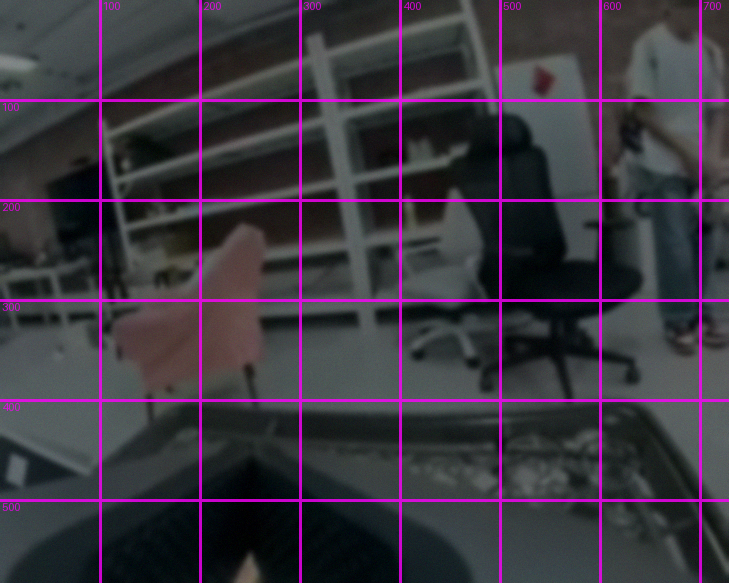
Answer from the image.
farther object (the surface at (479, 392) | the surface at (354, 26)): surface at (354, 26)
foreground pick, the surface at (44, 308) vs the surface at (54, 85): surface at (54, 85)
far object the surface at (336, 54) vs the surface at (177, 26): surface at (177, 26)
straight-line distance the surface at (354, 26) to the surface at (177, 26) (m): 1.5
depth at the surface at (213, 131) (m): 2.7
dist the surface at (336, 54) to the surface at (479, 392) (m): 1.9
